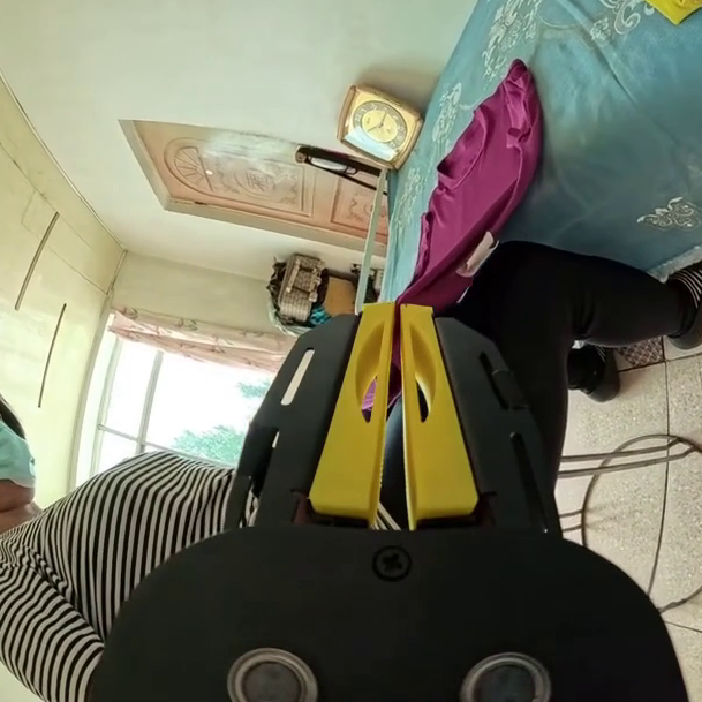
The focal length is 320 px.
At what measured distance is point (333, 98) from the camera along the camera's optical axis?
128.3cm

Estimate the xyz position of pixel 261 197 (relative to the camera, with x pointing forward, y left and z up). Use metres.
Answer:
(2.345, 0.739, 1.184)

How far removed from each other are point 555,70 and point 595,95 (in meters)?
0.153

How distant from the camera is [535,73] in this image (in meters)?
0.373

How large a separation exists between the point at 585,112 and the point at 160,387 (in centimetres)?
431.5

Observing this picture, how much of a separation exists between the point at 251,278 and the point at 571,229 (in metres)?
3.674

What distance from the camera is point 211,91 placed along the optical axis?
1.299 meters

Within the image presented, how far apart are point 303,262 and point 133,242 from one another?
2.213m

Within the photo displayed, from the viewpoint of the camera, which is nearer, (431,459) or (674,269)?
(431,459)

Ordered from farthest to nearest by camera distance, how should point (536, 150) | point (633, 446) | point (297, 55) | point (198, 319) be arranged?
point (198, 319)
point (297, 55)
point (633, 446)
point (536, 150)

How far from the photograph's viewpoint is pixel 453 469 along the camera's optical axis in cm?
6.7

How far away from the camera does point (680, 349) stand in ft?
1.747

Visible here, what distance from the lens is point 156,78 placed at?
3.927ft

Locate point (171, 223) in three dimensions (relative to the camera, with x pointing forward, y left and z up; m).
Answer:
(2.756, 1.778, 1.175)

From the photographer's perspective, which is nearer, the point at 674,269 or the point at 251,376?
the point at 674,269

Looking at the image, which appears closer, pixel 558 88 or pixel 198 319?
pixel 558 88

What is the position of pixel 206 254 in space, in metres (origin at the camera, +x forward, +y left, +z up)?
(3.277, 1.593, 1.010)

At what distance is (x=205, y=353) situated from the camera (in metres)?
3.414

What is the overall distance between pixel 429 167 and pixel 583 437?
1.069m

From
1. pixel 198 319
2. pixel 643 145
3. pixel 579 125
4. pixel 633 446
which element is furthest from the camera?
pixel 198 319

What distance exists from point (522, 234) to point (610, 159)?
8.00 inches

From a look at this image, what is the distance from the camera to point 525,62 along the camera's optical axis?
40.7 centimetres

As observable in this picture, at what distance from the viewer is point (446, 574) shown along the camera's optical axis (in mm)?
46
